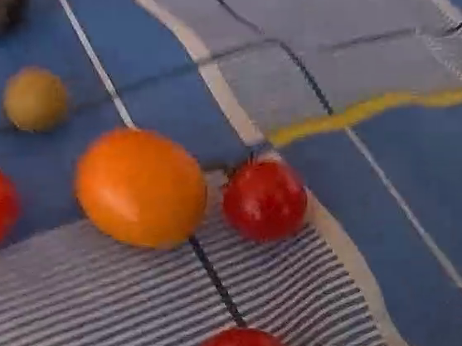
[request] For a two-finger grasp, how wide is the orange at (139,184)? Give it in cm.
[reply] My estimate is 4 cm.
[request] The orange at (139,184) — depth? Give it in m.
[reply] 0.14 m or so.
